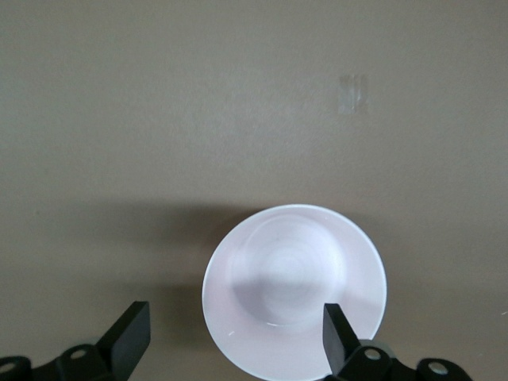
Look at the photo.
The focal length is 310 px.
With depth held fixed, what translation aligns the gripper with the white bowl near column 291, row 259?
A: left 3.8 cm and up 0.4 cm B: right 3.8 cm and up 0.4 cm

B

